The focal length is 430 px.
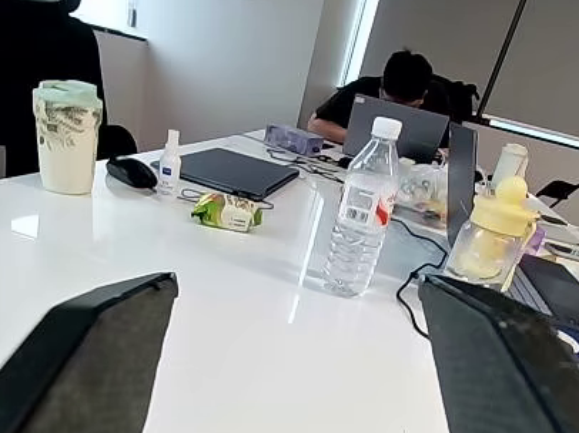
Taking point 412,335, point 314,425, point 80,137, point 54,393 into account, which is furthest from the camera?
point 80,137

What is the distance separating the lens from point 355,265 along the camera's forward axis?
57.3 centimetres

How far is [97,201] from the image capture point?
718 mm

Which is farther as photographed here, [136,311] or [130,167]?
[130,167]

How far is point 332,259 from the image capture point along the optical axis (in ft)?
1.91

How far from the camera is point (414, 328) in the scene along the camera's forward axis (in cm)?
53.8

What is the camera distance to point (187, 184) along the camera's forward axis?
3.038 ft

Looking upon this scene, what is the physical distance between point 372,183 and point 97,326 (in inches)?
19.29

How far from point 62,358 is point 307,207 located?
0.90m

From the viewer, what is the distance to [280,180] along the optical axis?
1093 millimetres

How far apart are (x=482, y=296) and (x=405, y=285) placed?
0.61 metres

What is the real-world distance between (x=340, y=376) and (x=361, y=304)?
17.4 centimetres

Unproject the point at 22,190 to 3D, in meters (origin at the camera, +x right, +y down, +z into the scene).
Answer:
(-0.408, -0.037, 0.695)

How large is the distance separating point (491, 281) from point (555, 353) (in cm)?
57.8

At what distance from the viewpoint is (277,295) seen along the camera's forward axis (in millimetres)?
545

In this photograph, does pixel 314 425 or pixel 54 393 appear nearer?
pixel 54 393

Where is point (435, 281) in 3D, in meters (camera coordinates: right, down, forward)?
(0.032, 0.014, 0.091)

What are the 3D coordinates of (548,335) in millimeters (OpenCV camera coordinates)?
(40, 18, 63)

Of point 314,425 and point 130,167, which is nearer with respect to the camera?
point 314,425

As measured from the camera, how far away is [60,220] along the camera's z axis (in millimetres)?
621

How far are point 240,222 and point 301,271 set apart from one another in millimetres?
149

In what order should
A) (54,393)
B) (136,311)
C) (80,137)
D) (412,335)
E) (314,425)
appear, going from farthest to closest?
(80,137), (412,335), (314,425), (136,311), (54,393)

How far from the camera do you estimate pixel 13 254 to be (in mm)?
508
